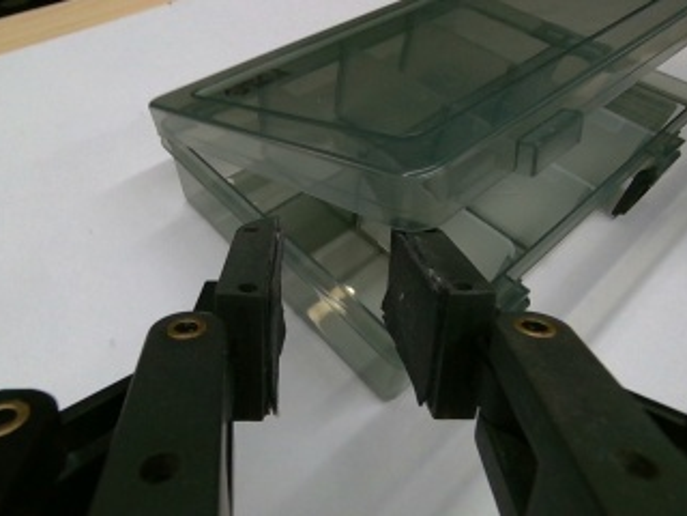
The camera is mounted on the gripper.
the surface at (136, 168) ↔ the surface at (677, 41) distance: 222mm
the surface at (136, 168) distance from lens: 216mm
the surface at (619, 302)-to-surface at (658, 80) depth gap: 33mm
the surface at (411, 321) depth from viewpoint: 90mm
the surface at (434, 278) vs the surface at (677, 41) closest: The surface at (434, 278)
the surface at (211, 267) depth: 184mm
